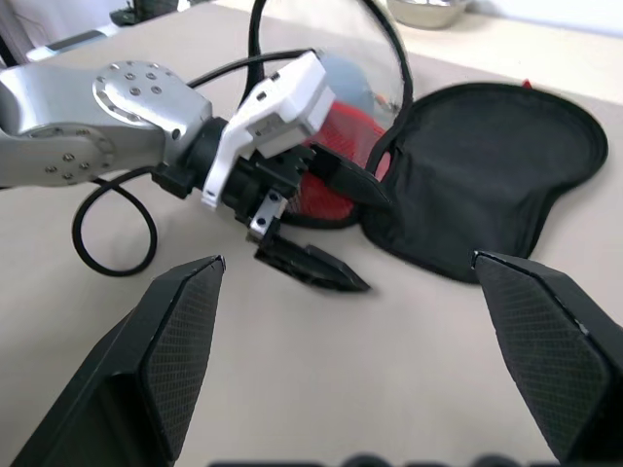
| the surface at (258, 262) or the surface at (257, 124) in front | The surface at (257, 124). |
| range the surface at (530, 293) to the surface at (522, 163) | 30.7 cm. |
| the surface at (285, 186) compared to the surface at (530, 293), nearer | The surface at (530, 293). |
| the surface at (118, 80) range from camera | 22.6 cm. |
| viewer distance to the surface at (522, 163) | 33.9 cm. |
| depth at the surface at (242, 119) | 21.3 cm. |
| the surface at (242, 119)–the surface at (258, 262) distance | 11.3 cm. |
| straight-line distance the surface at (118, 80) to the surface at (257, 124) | 9.2 cm. |
